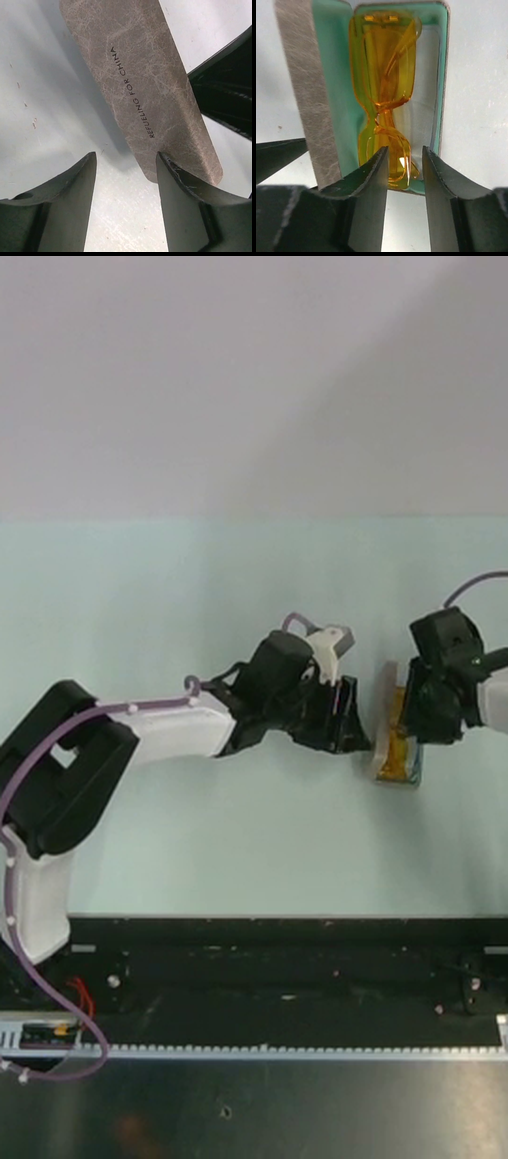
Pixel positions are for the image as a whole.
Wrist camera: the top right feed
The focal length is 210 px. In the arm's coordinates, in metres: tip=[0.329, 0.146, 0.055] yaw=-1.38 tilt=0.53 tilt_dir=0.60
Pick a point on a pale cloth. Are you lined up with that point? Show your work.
Pale cloth: pixel (426, 105)
Going straight down, the gripper lands at: (415, 125)
Offset right in the image ≈ 0.010 m
Offset up in the image ≈ 0.021 m
Image right, in the arm's axes = (cos(yaw), sin(yaw)) = (cos(-1.38), sin(-1.38)) = (0.190, -0.982)
Image up, in the arm's axes = (-sin(yaw), cos(yaw)) = (0.982, 0.190)
Move = offset right × image right + offset up × image up = 0.010 × (0.190, -0.982) + 0.021 × (0.982, 0.190) = (0.023, -0.006) m
New position = tip + move = (0.329, 0.146) + (0.023, -0.006) = (0.352, 0.140) m
Length of the move = √(0.023² + (-0.006)²) = 0.024 m
Lined up (within 0.02 m)? 0.024 ≥ 0.02, so no
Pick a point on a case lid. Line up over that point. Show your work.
Case lid: pixel (305, 99)
Going straight down, the gripper lands at: (415, 125)
Offset right in the image ≈ -0.033 m
Offset up in the image ≈ 0.049 m
Image right, in the arm's axes = (cos(yaw), sin(yaw)) = (cos(-1.38), sin(-1.38)) = (0.190, -0.982)
Image up, in the arm's axes = (-sin(yaw), cos(yaw)) = (0.982, 0.190)
Move = offset right × image right + offset up × image up = -0.033 × (0.190, -0.982) + 0.049 × (0.982, 0.190) = (0.042, 0.042) m
New position = tip + move = (0.329, 0.146) + (0.042, 0.042) = (0.371, 0.188) m
Length of the move = √(0.042² + 0.042²) = 0.059 m
Lined up already (within 0.02 m)? 0.059 ≥ 0.02, so no
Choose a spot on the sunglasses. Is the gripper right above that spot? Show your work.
Sunglasses: pixel (383, 89)
Going straight down, the gripper lands at: (415, 125)
Offset right in the image ≈ -0.021 m
Offset up in the image ≈ 0.037 m
Image right, in the arm's axes = (cos(yaw), sin(yaw)) = (cos(-1.38), sin(-1.38)) = (0.190, -0.982)
Image up, in the arm's axes = (-sin(yaw), cos(yaw)) = (0.982, 0.190)
Move = offset right × image right + offset up × image up = -0.021 × (0.190, -0.982) + 0.037 × (0.982, 0.190) = (0.032, 0.028) m
New position = tip + move = (0.329, 0.146) + (0.032, 0.028) = (0.361, 0.174) m
Length of the move = √(0.032² + 0.028²) = 0.043 m
Lined up (within 0.02 m)? 0.043 ≥ 0.02, so no
